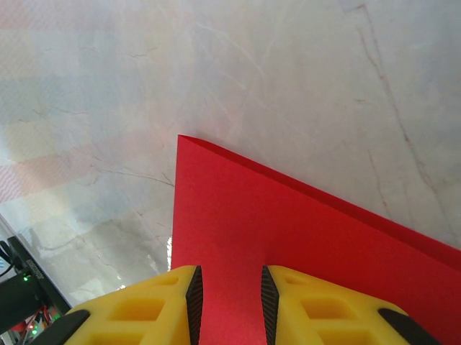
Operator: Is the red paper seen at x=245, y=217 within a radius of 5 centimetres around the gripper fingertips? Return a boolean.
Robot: true
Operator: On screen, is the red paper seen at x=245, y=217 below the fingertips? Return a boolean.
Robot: false
